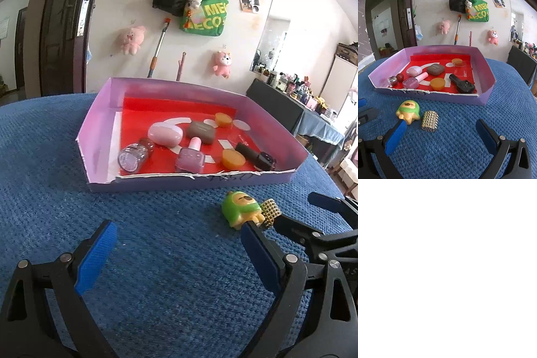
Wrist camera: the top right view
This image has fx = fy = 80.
| closer to viewer the brown case at (435, 69) vs the gold studded cylinder at (430, 121) | The gold studded cylinder |
| closer to viewer the purple box at (486, 71) vs pixel (449, 166) | Pixel (449, 166) |
| closer to viewer the blue textured cloth at (509, 110) vs pixel (403, 160) | Pixel (403, 160) |
| closer to viewer the dark bottle at (462, 84) vs the pink case at (414, 71) | The dark bottle |
| closer to viewer pixel (502, 137) vs pixel (373, 132) | Pixel (502, 137) |
| closer to viewer pixel (465, 126) vs pixel (425, 103) | Pixel (465, 126) |
| measured depth of pixel (482, 129) | 87 millimetres |
